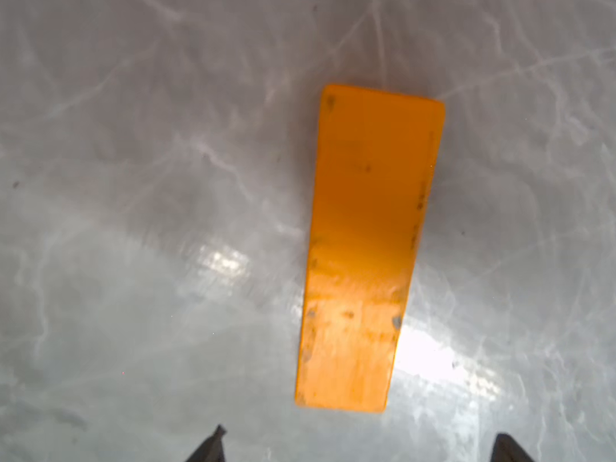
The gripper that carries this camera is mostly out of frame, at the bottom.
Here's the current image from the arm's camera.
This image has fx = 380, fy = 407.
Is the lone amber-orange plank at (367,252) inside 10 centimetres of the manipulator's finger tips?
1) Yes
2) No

1) Yes

